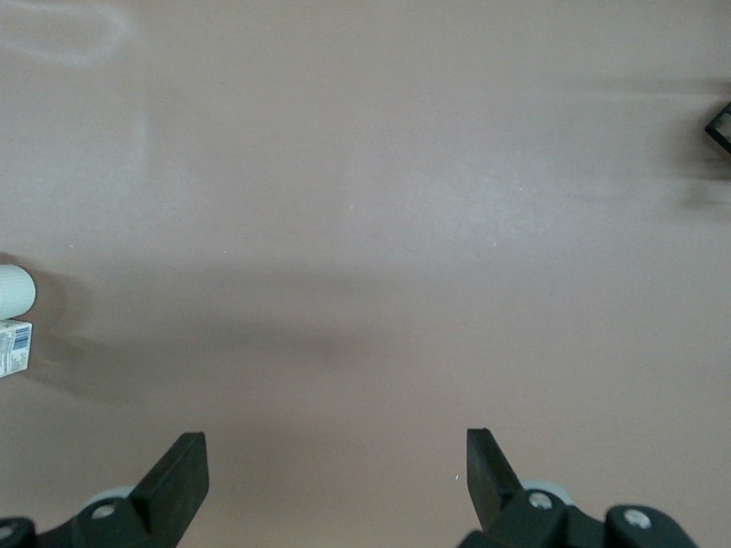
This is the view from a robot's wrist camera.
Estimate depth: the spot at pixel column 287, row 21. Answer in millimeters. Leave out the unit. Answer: 575
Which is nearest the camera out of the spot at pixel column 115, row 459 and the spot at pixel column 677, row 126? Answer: spot at pixel column 677, row 126
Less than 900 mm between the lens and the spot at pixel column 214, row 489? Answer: Yes
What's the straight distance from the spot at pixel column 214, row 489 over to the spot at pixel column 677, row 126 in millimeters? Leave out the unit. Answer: 799
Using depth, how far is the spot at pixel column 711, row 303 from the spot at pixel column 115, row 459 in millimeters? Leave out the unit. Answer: 861
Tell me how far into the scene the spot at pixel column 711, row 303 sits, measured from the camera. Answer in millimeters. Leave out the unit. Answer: 558
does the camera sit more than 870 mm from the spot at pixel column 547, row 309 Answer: No
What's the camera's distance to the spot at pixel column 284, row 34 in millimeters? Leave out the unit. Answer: 577
